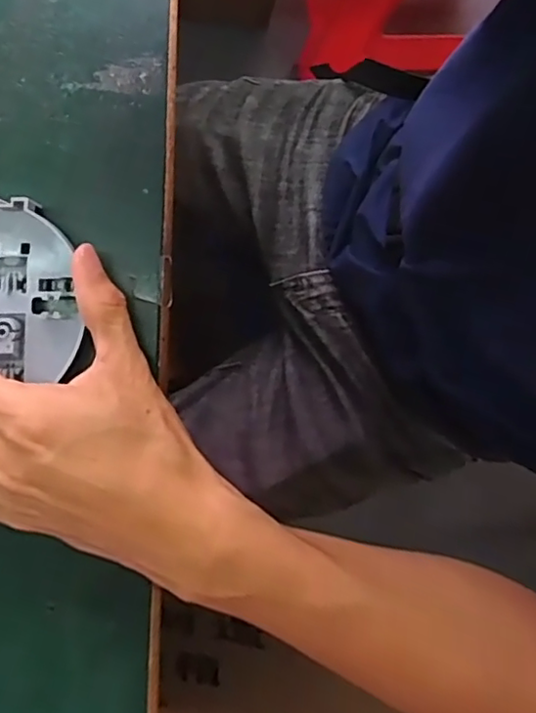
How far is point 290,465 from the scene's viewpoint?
53.7cm

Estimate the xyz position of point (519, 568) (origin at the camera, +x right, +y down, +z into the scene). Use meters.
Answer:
(0.385, 0.301, 1.172)

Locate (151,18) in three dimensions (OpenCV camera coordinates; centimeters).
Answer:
(-6.7, -19.3, 29.6)

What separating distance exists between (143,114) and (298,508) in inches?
14.76

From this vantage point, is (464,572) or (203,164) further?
(203,164)

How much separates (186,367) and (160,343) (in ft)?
1.640

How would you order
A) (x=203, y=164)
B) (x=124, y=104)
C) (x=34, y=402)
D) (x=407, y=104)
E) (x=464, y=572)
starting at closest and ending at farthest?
(x=34, y=402), (x=124, y=104), (x=464, y=572), (x=407, y=104), (x=203, y=164)

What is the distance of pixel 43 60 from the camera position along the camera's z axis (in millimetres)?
294

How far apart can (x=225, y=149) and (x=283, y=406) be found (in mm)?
234

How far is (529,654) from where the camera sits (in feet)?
1.153

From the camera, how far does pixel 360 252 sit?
19.13 inches

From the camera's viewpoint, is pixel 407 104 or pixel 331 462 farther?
pixel 331 462

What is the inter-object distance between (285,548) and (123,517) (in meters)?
0.074

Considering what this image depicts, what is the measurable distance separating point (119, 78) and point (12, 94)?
0.063 m

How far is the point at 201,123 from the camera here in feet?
1.737

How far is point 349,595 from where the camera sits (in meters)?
0.317

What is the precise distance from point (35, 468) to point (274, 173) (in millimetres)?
351

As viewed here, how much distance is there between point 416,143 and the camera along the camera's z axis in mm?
412

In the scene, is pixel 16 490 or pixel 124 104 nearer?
pixel 16 490

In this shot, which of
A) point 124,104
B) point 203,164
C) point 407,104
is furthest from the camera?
point 203,164

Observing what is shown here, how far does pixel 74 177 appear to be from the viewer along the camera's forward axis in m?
0.310

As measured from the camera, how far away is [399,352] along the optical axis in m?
0.478

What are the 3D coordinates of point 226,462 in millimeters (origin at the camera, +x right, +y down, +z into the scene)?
(-42, 78, 552)
